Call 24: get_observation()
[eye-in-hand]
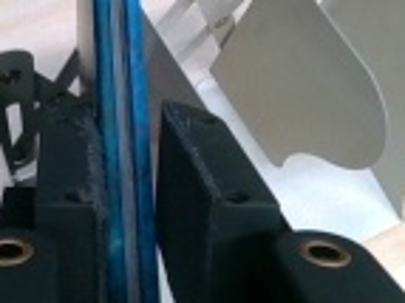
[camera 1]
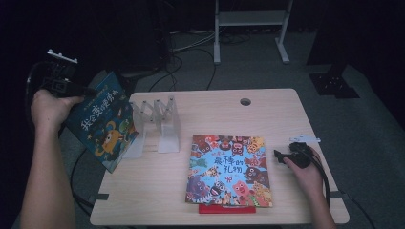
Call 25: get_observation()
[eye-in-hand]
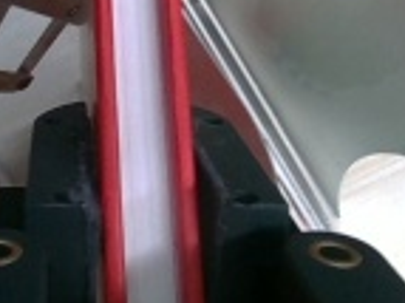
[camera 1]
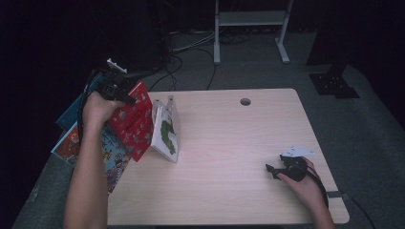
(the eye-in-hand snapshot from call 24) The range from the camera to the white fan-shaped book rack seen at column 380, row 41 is 37.7 centimetres.
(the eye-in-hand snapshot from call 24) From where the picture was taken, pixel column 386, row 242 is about 42.6 centimetres away.
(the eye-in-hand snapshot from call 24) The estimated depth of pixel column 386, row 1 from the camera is 35.8 centimetres.
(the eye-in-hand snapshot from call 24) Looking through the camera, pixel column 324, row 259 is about 7.7 centimetres away.
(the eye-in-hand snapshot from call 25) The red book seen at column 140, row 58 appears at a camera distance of 8.5 centimetres.
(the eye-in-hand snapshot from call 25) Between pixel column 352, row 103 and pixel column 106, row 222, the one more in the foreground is pixel column 106, row 222.
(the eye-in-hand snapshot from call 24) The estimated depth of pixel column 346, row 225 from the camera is 42.2 centimetres.
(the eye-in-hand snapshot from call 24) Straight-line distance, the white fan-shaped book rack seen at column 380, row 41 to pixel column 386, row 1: 2.7 centimetres.
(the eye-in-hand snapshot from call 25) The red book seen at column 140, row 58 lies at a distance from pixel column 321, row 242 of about 3.3 centimetres.
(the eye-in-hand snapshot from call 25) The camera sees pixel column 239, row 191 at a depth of 8.3 centimetres.
